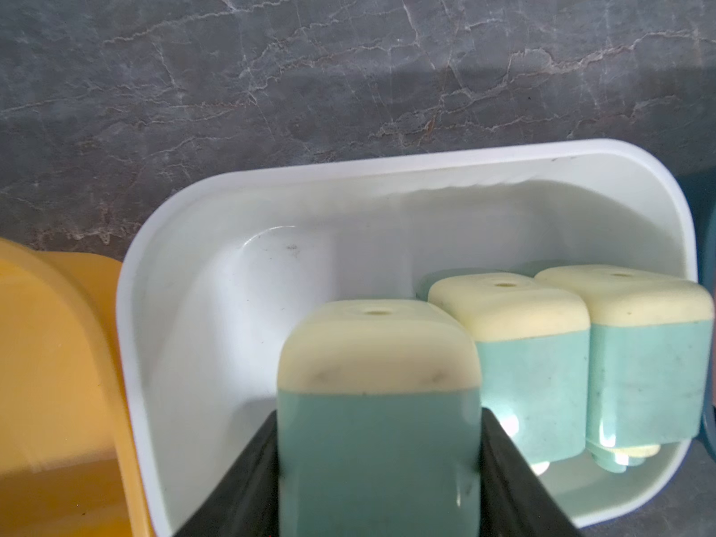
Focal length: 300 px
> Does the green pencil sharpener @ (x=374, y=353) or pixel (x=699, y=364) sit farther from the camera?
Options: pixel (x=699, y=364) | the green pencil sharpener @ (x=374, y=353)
pixel (x=699, y=364)
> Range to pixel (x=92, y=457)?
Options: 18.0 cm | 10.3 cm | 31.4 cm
18.0 cm
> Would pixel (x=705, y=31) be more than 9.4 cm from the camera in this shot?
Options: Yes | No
Yes
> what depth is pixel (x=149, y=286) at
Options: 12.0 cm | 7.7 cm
12.0 cm
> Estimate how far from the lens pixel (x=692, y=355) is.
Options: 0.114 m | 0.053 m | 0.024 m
0.114 m
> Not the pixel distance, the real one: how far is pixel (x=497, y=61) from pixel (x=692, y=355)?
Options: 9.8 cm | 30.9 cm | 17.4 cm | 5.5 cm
17.4 cm
